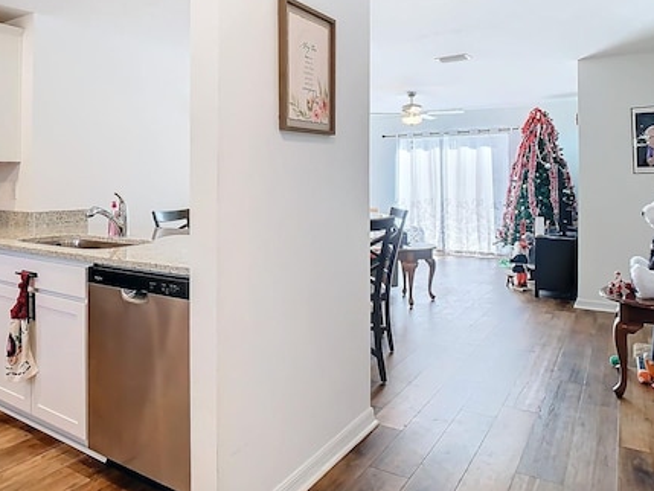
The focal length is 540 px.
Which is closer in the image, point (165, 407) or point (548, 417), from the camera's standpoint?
point (165, 407)

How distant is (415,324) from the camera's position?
461 cm

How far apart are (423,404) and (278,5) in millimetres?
2130

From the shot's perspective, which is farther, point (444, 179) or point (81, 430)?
point (444, 179)

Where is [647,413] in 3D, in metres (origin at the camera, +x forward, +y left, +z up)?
(2.95, -1.60, -0.84)

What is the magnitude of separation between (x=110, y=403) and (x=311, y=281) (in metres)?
0.93

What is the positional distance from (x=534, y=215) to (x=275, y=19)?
16.8 feet

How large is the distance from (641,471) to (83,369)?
2.31m

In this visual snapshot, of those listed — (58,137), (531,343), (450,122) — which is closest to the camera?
(58,137)

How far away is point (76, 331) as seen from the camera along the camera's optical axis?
7.31 ft

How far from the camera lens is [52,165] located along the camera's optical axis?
3.46 m

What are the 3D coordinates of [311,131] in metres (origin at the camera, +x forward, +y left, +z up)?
(2.08, 0.06, 0.45)

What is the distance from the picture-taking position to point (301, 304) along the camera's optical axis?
6.94ft

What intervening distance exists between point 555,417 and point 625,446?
34 cm

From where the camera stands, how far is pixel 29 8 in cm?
312

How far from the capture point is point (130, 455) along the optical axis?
2098 millimetres

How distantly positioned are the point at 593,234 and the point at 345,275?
3.58 m

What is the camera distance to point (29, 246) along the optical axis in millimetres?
2425

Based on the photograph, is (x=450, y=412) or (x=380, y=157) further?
(x=380, y=157)

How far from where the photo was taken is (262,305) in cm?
190

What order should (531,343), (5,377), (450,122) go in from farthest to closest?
(450,122)
(531,343)
(5,377)

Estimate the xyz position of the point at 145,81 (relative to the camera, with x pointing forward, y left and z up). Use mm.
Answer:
(4048, 1426, 1286)

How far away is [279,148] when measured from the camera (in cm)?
194
